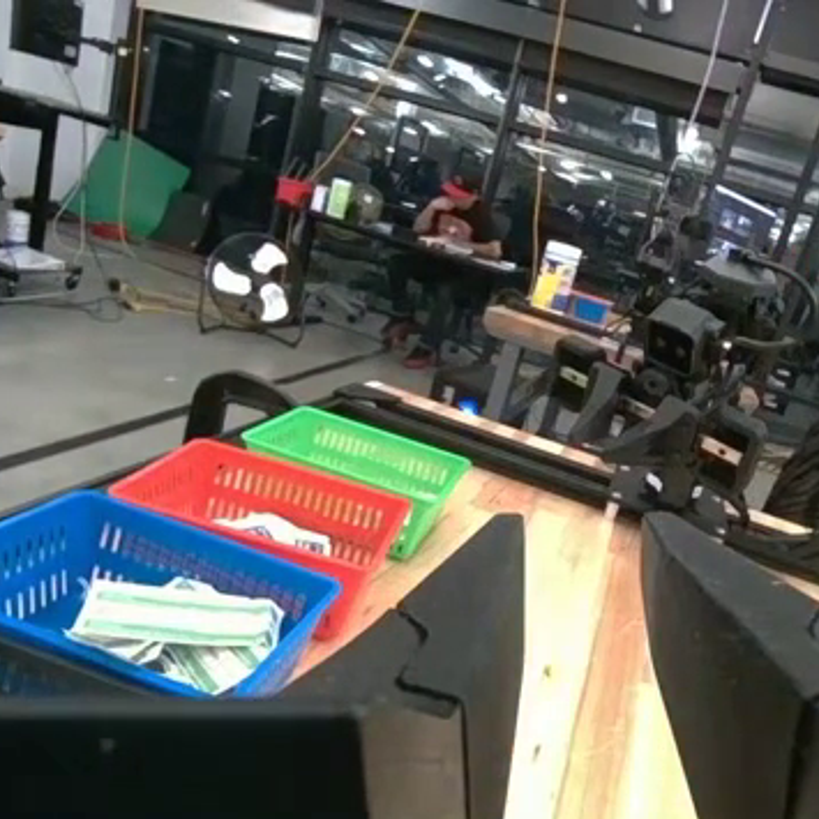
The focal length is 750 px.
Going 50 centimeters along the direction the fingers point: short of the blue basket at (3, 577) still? nope
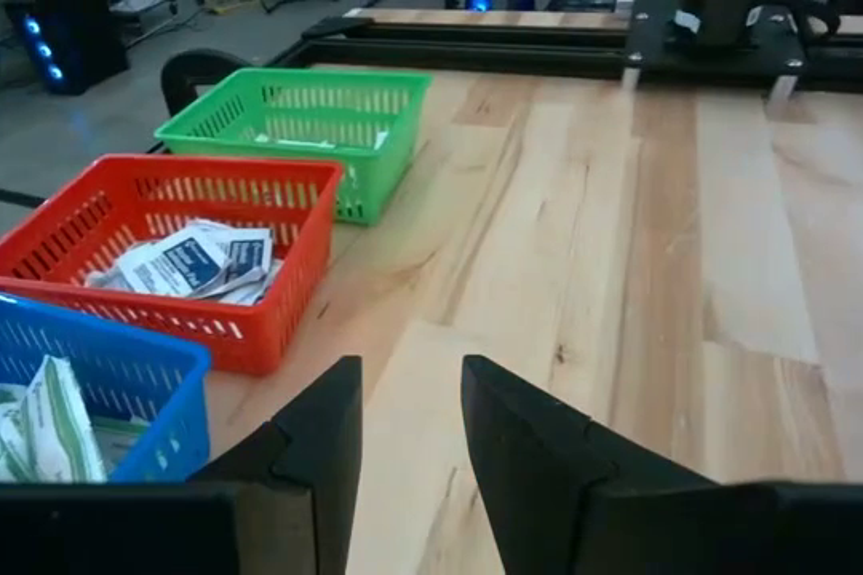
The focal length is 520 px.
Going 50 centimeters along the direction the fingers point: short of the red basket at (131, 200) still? nope
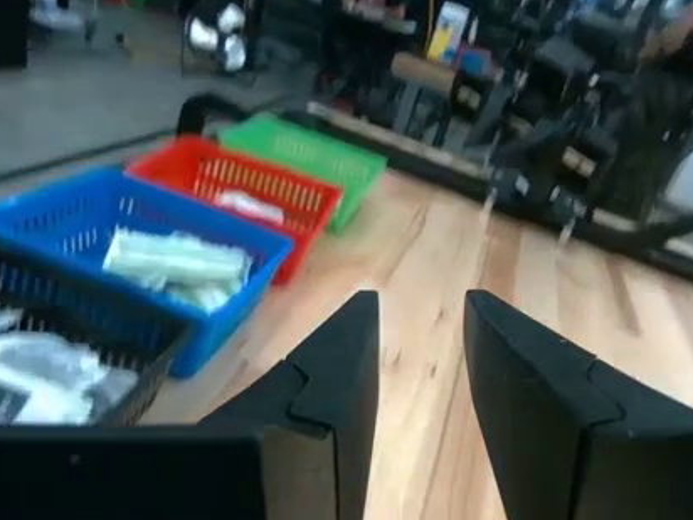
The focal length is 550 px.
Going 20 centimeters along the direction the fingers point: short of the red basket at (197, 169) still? yep
